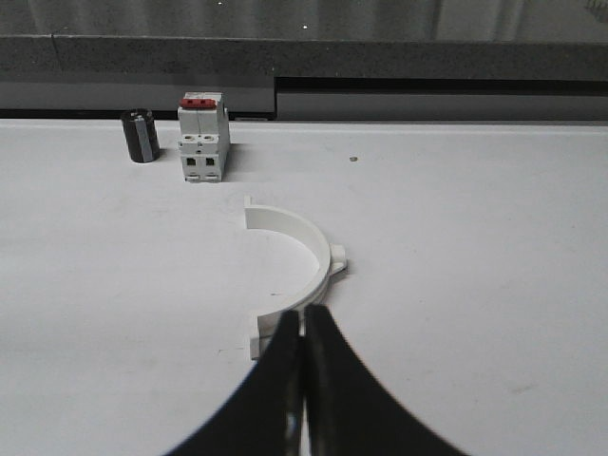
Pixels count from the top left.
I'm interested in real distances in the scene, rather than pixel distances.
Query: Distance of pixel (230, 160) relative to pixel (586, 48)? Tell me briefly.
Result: 15.1 inches or so.
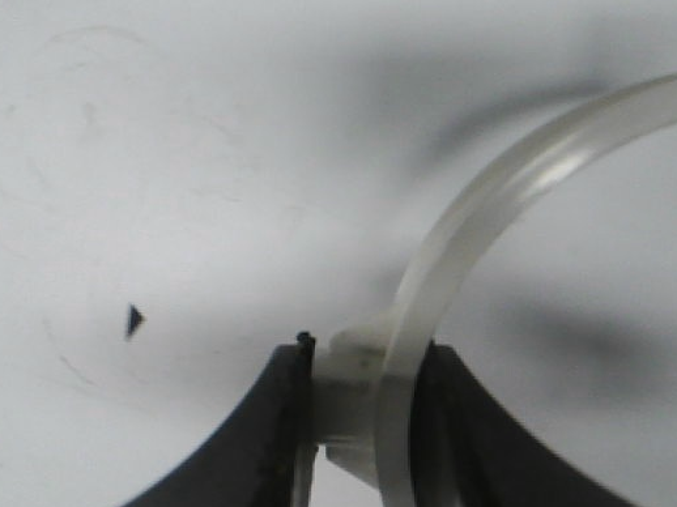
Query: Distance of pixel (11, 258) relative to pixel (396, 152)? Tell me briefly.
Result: 4.4 inches or so.
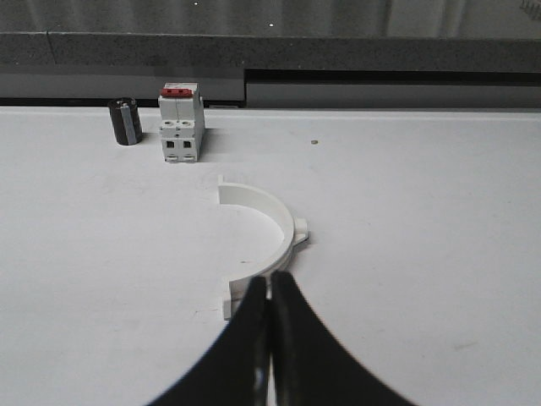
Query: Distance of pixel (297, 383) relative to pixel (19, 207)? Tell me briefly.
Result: 15.4 inches or so.
